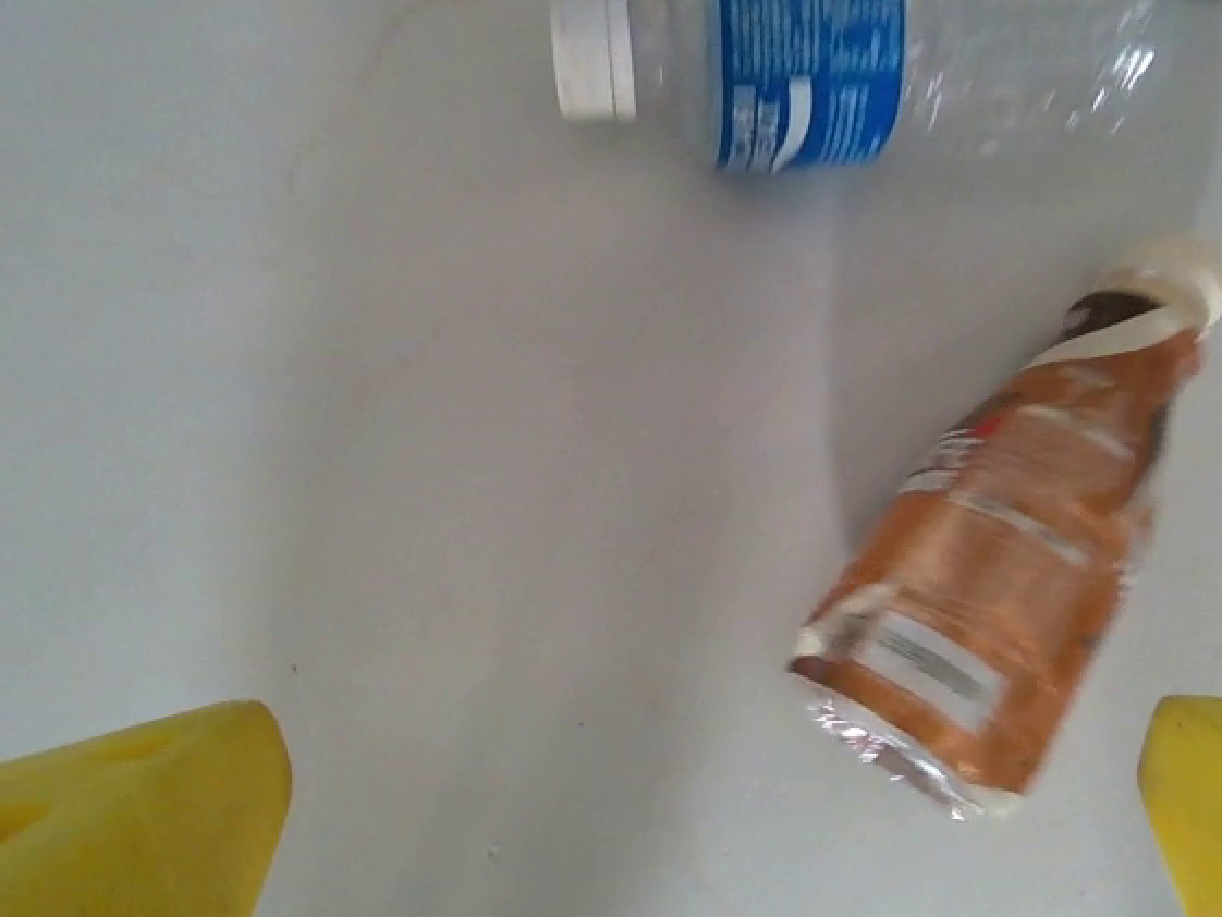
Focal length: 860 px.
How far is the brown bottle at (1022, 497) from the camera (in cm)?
18.8
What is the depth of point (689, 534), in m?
0.24
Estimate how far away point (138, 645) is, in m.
0.22
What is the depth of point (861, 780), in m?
0.23
